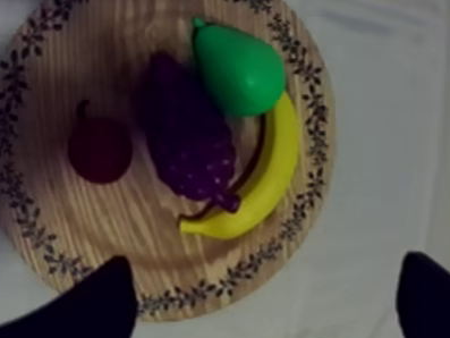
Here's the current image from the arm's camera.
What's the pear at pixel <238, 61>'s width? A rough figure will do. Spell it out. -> six centimetres
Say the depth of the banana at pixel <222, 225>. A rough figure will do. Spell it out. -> thirty-five centimetres
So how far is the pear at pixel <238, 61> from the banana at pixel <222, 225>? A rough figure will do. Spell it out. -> thirteen centimetres
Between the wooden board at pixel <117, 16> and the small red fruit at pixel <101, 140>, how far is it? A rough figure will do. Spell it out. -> nine centimetres
